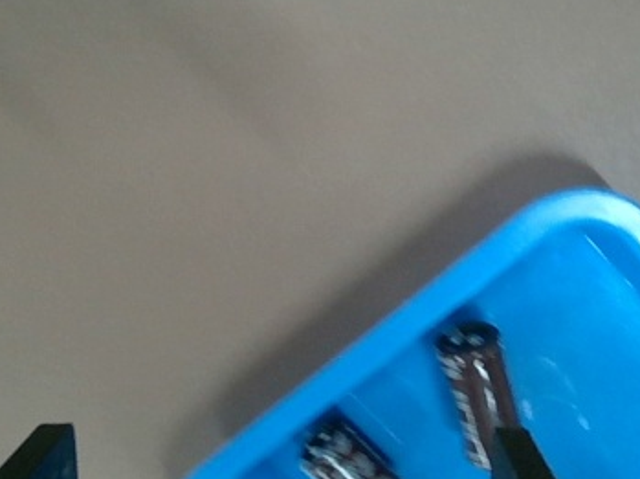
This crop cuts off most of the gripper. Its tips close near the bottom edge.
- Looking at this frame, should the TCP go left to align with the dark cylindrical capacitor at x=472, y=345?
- no
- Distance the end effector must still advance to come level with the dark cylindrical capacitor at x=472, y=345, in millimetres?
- 144 mm
